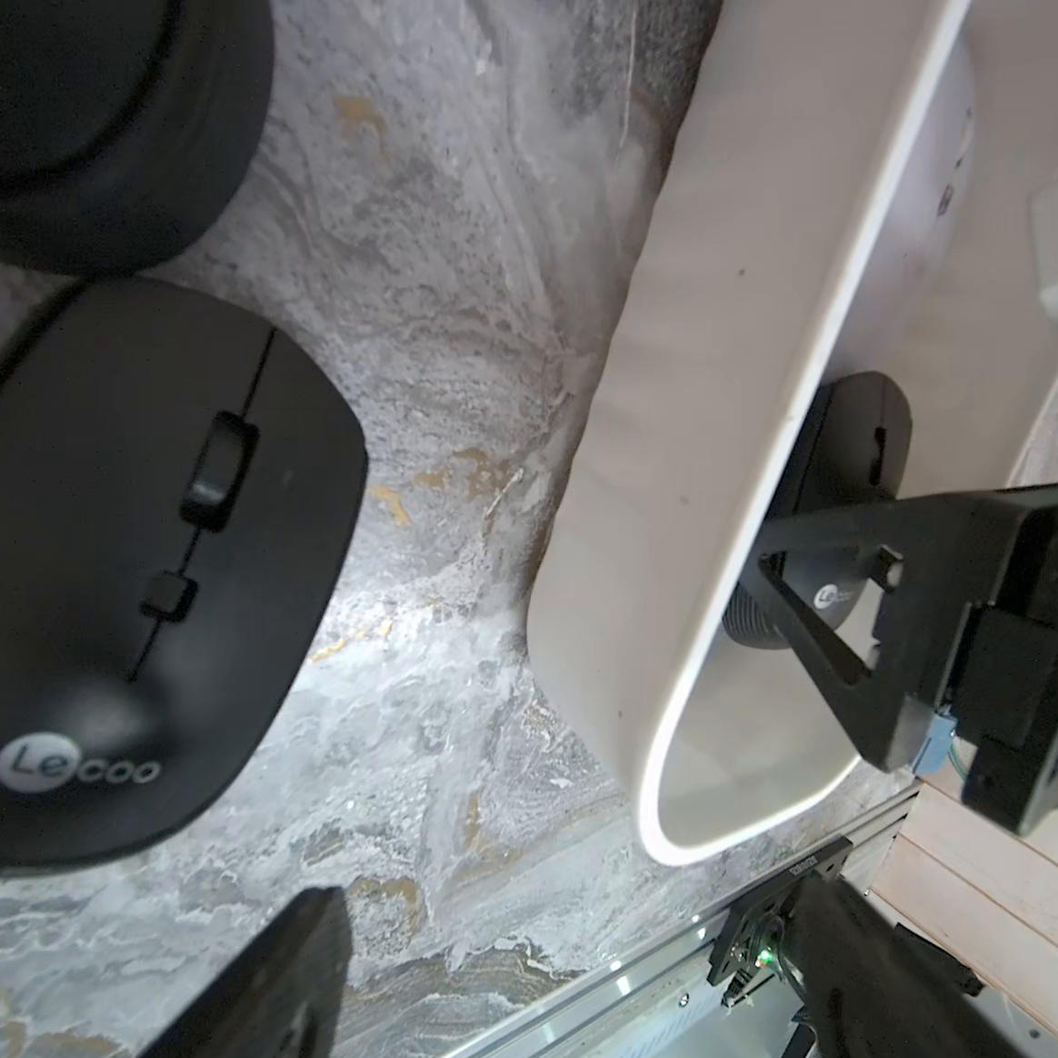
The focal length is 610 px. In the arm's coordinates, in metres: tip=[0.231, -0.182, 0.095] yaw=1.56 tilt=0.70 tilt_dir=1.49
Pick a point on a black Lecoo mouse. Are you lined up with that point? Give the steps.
Black Lecoo mouse: pixel (94, 575)
Going straight down, the gripper lands at: (357, 645)
Offset right in the image ≈ -0.042 m
Offset up in the image ≈ 0.047 m
Image right, in the arm's axes = (cos(yaw), sin(yaw)) = (cos(1.56), sin(1.56)) = (0.011, 1.000)
Image up, in the arm's axes = (-sin(yaw), cos(yaw)) = (-1.000, 0.011)
Move = offset right × image right + offset up × image up = -0.042 × (0.011, 1.000) + 0.047 × (-1.000, 0.011) = (-0.047, -0.041) m
New position = tip + move = (0.231, -0.182) + (-0.047, -0.041) = (0.184, -0.223) m
Length of the move = √((-0.047)² + (-0.041)²) = 0.062 m
Lined up (within 0.02 m)? 0.062 ≥ 0.02, so no
